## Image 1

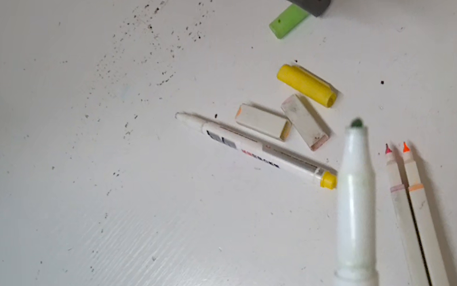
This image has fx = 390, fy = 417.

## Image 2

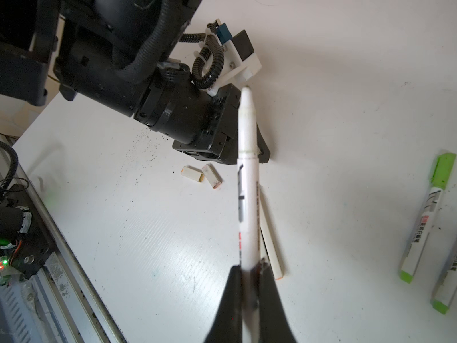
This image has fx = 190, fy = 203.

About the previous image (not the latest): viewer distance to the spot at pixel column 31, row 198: 357 millimeters
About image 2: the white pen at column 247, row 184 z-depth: 83 millimeters
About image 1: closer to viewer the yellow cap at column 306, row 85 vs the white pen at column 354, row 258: the white pen
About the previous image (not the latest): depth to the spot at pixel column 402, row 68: 244 millimeters
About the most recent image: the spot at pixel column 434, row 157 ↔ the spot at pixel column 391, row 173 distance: 49 millimeters
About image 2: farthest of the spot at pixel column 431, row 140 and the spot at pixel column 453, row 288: the spot at pixel column 431, row 140
